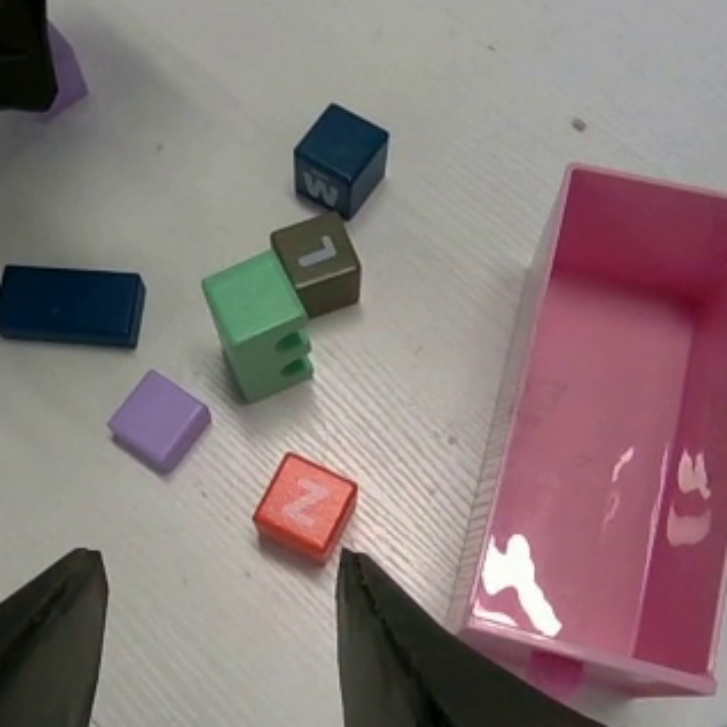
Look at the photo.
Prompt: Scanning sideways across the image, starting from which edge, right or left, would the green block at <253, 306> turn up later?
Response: right

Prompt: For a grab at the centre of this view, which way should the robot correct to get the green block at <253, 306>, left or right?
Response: left

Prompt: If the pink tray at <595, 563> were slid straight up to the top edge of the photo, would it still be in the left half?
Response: no

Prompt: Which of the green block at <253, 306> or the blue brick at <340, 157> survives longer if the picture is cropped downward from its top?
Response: the green block

